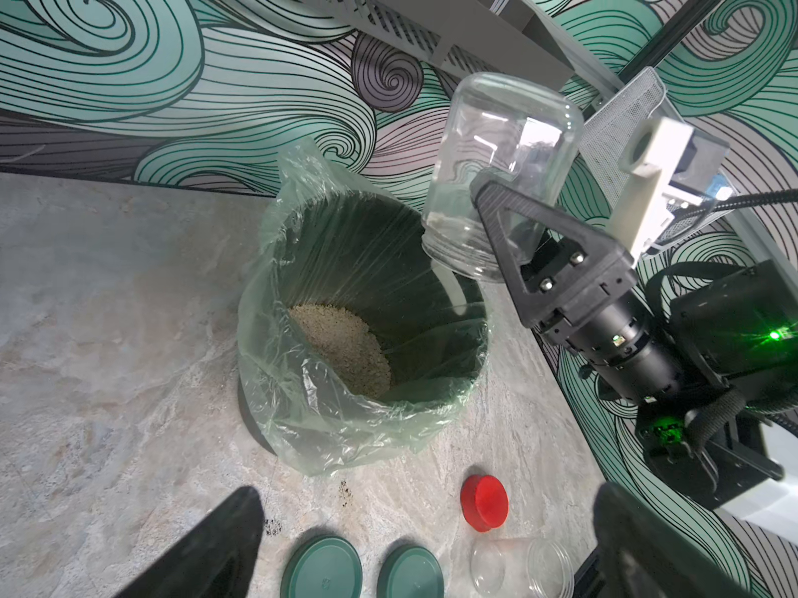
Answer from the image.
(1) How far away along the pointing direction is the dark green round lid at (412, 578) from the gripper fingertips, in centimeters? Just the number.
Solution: 16.2
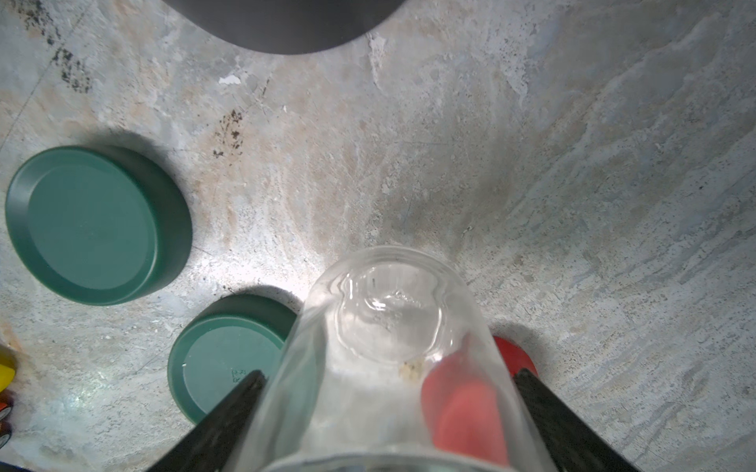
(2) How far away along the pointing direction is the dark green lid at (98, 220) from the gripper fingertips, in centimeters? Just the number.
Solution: 6.4
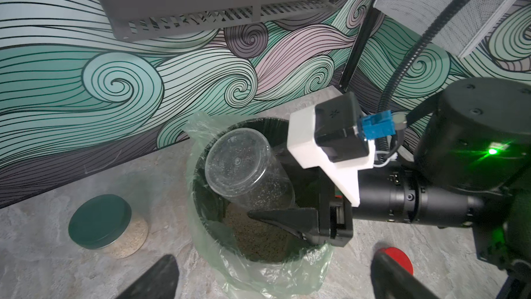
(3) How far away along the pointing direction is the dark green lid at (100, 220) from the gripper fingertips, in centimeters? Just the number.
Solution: 18.0
